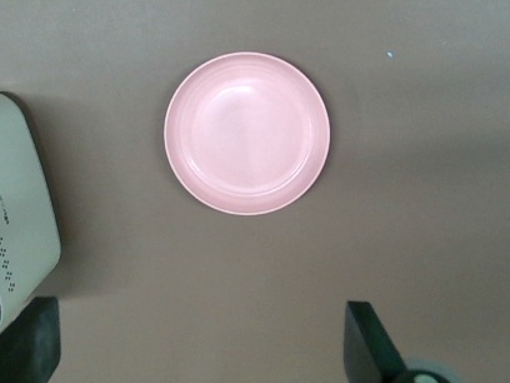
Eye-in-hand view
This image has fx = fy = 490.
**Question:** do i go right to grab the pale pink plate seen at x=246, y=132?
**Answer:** Yes.

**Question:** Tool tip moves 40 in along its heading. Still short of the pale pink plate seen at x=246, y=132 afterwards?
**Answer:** No.

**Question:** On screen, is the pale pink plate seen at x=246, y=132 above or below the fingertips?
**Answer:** Above.

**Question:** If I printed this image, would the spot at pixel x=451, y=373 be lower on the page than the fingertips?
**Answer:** Yes.

